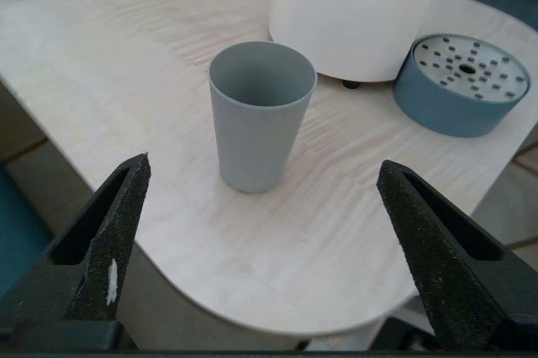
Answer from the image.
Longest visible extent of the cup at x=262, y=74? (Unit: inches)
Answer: That's around 5.3 in.
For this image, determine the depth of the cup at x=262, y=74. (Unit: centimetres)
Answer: 28.4 cm, roughly.
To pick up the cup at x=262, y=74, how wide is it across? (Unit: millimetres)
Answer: I'd estimate 71 mm.
